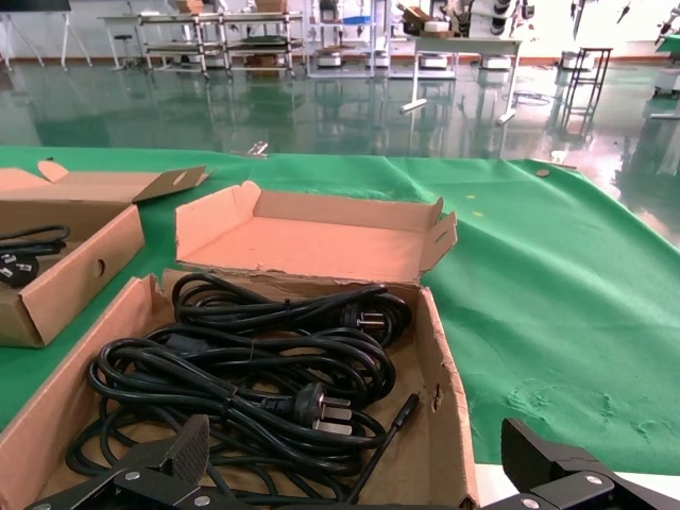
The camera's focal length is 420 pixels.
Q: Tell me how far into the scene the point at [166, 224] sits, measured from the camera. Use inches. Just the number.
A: 20.1
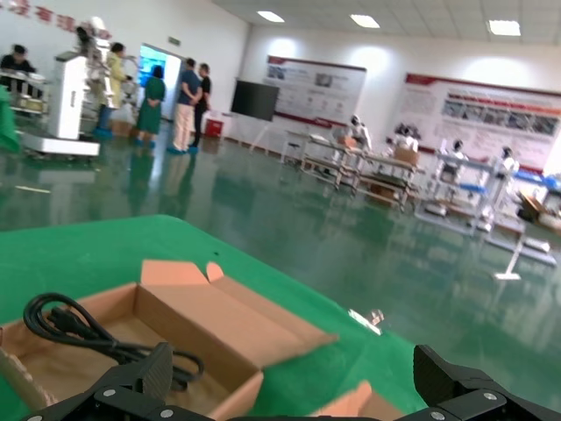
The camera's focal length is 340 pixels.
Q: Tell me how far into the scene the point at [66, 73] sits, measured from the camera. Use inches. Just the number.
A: 134.9
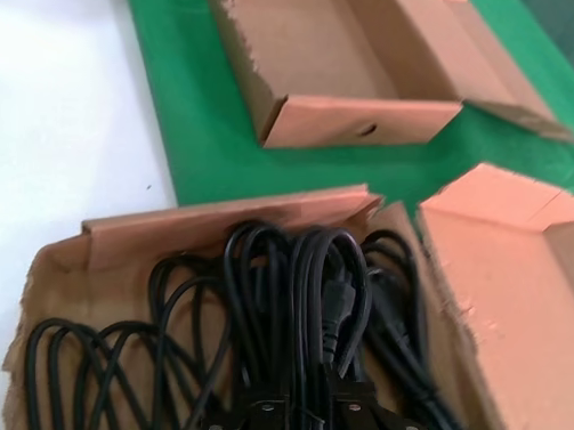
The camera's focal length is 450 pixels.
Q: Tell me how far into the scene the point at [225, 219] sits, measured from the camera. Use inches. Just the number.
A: 10.0
